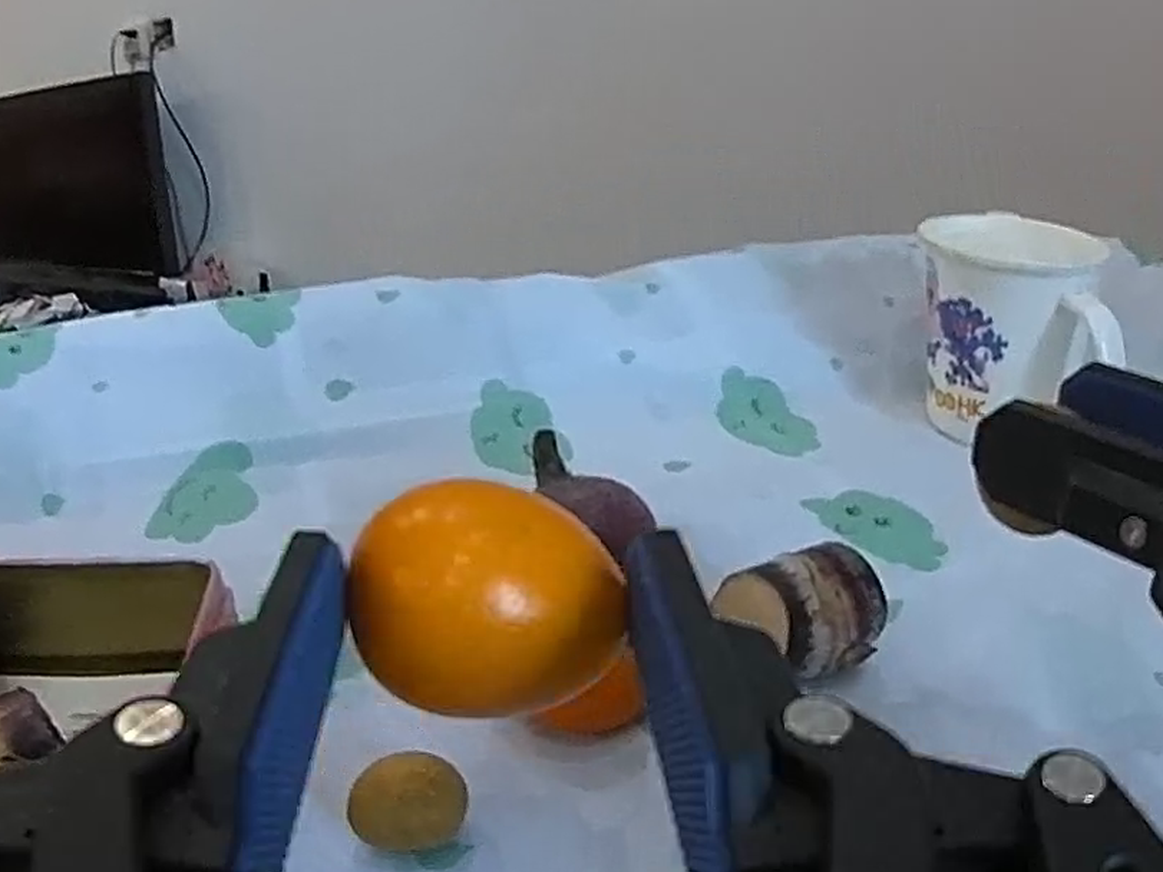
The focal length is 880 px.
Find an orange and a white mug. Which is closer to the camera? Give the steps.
Orange: pixel (489, 604), depth ≈ 10.7 cm
White mug: pixel (1014, 313), depth ≈ 33.4 cm
Comparison: 10.7 < 33.4
Answer: orange
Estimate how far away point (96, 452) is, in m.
0.381
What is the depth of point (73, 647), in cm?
25.1
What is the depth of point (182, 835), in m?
0.066
